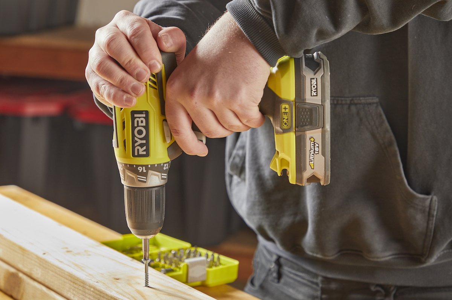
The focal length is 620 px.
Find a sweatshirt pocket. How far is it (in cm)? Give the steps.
Location: (367, 195)
Endpoints: (351, 99), (381, 264)
Apparent span = sqrt((381 - 351)**2 + (264 - 99)**2) = 168 px
Actual span ~ 18.8 cm
Depth = focal length * actual span / apparent span = 620 * 18.8 / 168 = 69.4 cm
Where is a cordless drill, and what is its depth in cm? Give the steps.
Location: (147, 156)
Endpoints: (145, 284), (161, 51)
Apparent span = sqrt((161 - 145)**2 + (284 - 51)**2) = 234 px
Actual span ~ 23.2 cm
Depth = focal length * actual span / apparent span = 620 * 23.2 / 234 = 61.5 cm
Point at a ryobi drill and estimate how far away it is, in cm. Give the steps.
Location: (159, 146)
Endpoints: (119, 173), (327, 101)
Apparent span = sqrt((327 - 119)**2 + (173 - 101)**2) = 220 px
Actual span ~ 21.5 cm
Depth = focal length * actual span / apparent span = 620 * 21.5 / 220 = 60.6 cm
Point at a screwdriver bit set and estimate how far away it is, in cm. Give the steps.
Location: (180, 260)
Endpoints: (103, 242), (235, 276)
Apparent span = sqrt((235 - 103)**2 + (276 - 242)**2) = 136 px
Actual span ~ 16.4 cm
Depth = focal length * actual span / apparent span = 620 * 16.4 / 136 = 74.8 cm
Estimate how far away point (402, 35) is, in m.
0.667
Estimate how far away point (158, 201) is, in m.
0.634
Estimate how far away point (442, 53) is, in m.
0.649
